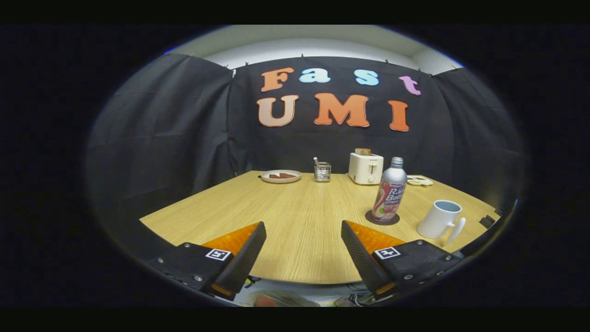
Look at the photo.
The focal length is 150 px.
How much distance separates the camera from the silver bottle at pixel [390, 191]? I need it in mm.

226 millimeters.

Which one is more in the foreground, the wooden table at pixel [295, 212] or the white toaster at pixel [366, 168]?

The closer one is the wooden table.

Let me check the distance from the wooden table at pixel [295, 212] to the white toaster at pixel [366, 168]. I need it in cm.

approx 33.2 centimeters

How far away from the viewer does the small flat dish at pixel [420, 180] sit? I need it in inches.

19.6 inches or so.

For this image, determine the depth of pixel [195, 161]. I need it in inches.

It's 22.6 inches away.

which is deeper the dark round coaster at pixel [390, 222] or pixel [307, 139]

Probably pixel [307, 139].

